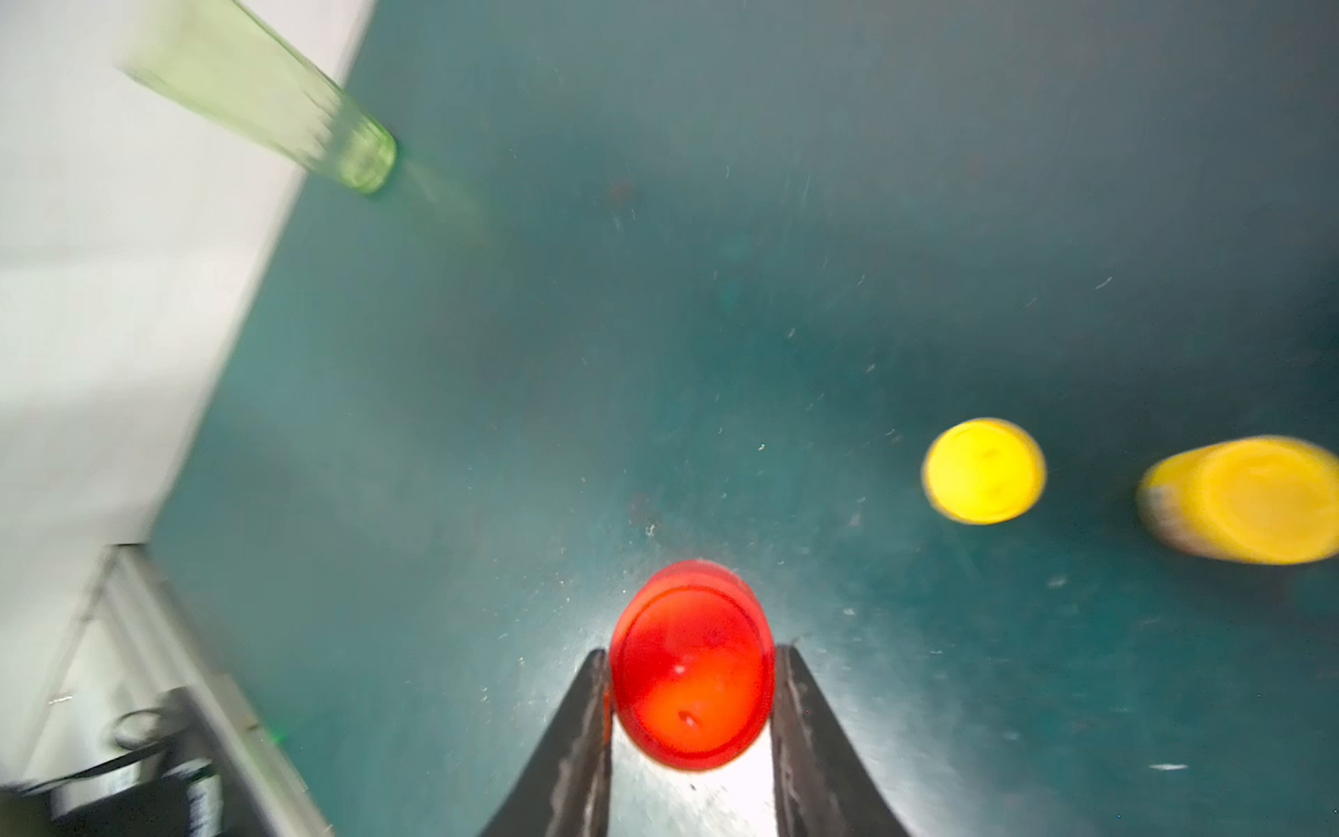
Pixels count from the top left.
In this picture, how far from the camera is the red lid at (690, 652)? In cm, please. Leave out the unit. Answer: 8.5
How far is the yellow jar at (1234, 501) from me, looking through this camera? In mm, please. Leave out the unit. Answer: 133
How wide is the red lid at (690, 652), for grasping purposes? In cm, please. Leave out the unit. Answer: 3.0
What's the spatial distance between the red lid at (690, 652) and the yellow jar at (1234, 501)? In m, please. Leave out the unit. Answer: 0.164
